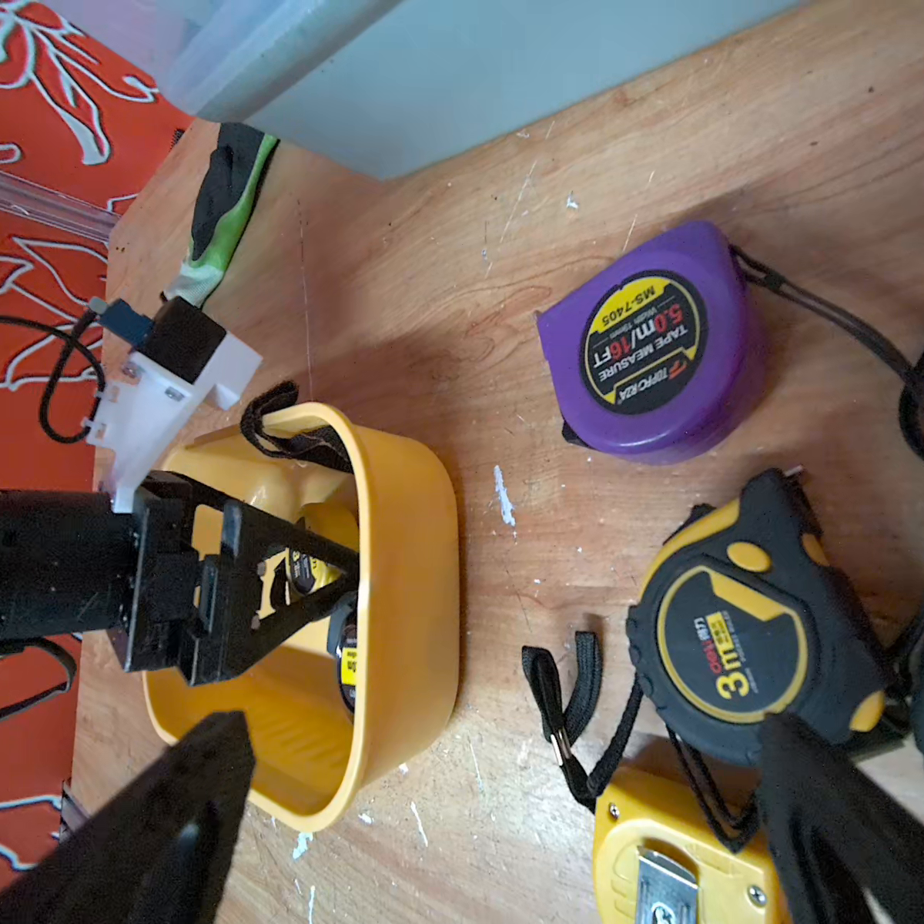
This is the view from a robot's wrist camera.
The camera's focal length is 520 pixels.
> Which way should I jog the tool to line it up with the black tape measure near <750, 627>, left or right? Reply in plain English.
Aligning the TCP with the black tape measure near <750, 627> requires a shift to the right.
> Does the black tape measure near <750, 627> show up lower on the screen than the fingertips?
No.
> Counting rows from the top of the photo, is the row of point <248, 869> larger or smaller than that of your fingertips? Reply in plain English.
The row number is larger for point <248, 869>.
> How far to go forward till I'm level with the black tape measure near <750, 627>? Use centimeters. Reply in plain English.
Along the gripper's pointing direction, the black tape measure near <750, 627> lies ahead of the fingertips by 4.2 centimeters.
